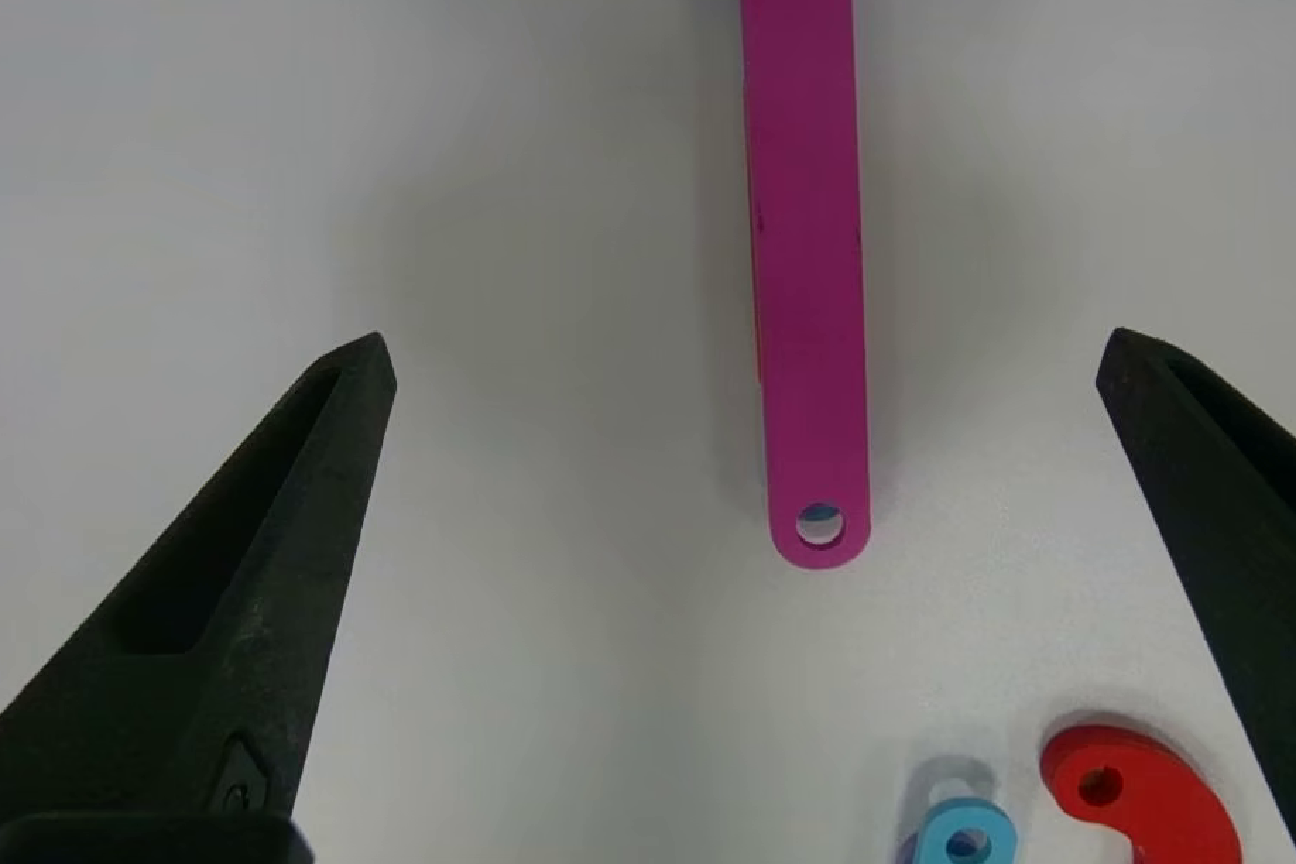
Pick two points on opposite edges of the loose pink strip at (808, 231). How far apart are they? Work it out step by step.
True span ≈ 2.0 cm
Opposite edges: (753, 234), (860, 229)
Span in the image = sqrt((860 - 753)^2 + (234 - 229)^2) = 107 px
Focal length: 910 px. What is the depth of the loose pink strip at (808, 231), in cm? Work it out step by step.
Depth = focal length * true span / span in the image = 910 * 2.0 / 107 = 17.0 cm
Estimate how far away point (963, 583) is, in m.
0.19
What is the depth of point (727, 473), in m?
0.19
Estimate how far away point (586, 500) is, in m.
0.19
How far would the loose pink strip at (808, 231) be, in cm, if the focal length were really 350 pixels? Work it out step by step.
Depth = focal length * true span / span in the image = 350 * 2.0 / 107 = 6.5 cm
